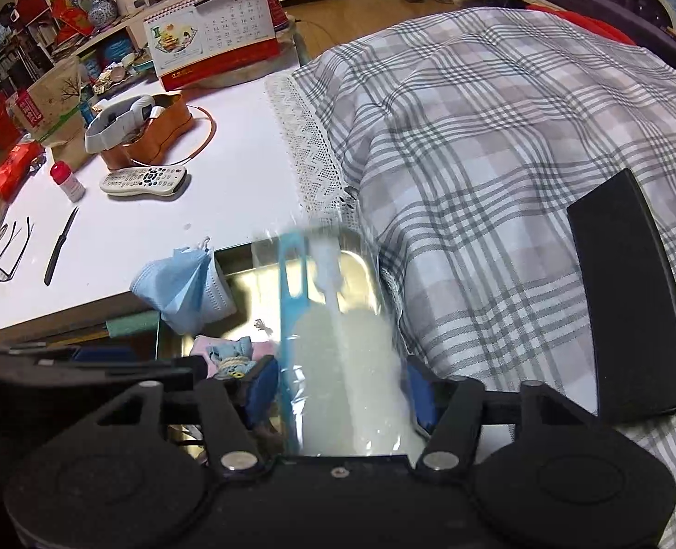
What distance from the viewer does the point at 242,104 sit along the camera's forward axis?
1.748ft

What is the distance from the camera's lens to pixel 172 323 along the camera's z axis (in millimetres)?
263

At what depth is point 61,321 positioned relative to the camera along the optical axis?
376 millimetres

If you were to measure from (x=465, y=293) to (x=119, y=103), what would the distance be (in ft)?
2.029

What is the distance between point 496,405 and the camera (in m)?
0.080

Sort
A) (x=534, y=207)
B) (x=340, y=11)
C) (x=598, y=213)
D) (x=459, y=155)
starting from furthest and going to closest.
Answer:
(x=340, y=11) > (x=459, y=155) > (x=534, y=207) > (x=598, y=213)

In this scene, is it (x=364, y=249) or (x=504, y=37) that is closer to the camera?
(x=364, y=249)

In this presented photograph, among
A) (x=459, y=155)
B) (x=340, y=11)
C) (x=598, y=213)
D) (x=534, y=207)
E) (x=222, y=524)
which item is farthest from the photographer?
(x=340, y=11)

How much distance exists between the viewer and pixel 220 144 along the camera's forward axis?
1.562 feet

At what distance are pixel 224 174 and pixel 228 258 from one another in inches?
6.87

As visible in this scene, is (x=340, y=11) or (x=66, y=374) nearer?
(x=66, y=374)

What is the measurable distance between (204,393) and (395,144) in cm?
27.5

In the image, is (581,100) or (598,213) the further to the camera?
(581,100)

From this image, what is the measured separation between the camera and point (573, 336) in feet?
0.582

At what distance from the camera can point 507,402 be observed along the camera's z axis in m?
0.080

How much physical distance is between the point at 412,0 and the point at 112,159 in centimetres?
221.5

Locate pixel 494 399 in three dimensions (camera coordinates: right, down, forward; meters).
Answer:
(0.043, 0.034, 0.083)

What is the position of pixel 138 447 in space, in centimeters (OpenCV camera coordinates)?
(-4.0, 3.4, 5.3)

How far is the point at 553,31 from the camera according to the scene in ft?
1.195

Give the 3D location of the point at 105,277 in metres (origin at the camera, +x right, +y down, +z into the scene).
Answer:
(-0.304, 0.003, 0.375)

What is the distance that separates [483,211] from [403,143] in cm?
10.7

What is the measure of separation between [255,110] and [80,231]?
0.349m

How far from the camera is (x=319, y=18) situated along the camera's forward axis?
161.5cm
